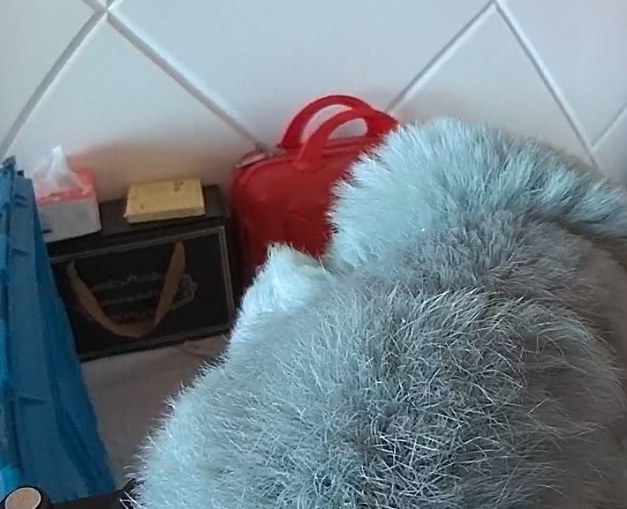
How far does the surface at [242, 35] lie from the point of view of this shot? Roughly is fine. Tell me briefly.
Its depth is about 697 millimeters.

closer to camera: the surface at [141, 394] or the surface at [464, 376]? Tell me briefly.
The surface at [464, 376], I think.

Camera-to-surface at [203, 336] range? Roughly is fine. Tell me briefly.
Roughly 754 millimeters.

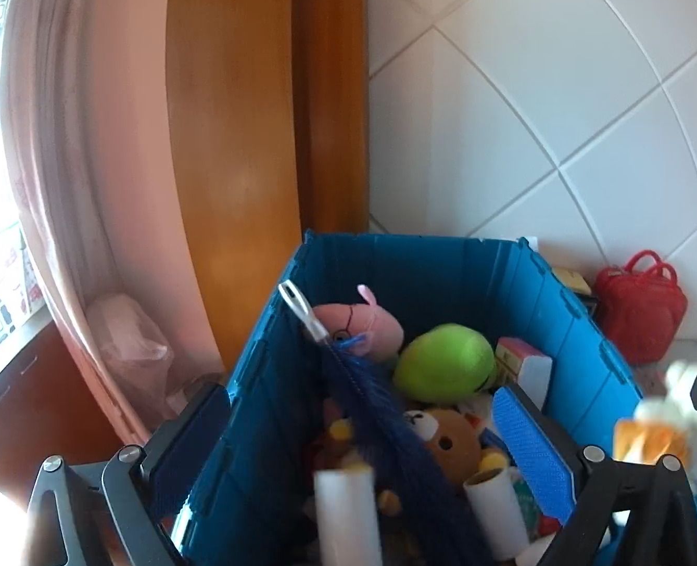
How far does the surface at [185, 458] lie from the point of view of this shot? Roughly is fine. Tell me briefly.
Its depth is about 74 millimeters.

closer to camera: the surface at [202, 327] or the surface at [389, 526]? Tell me briefly.
The surface at [389, 526], I think.

Camera-to-surface at [198, 314] range? Roughly is fine. Tell me briefly.
Roughly 1066 millimeters.

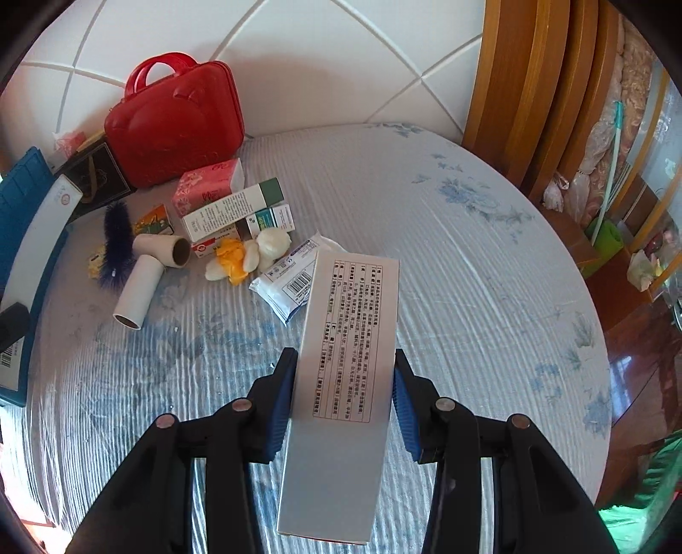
How far does the surface at [516, 373] lie from the point of view of this shot? Roughly is fine. Tell me briefly.
Its depth is about 240 millimeters.

closer to camera: the surface at [184, 342] or the surface at [343, 342]? Tell me briefly.
The surface at [343, 342], I think.

Camera-to-surface at [511, 141] range? Roughly is fine. Tell me briefly.
Roughly 537 millimeters.

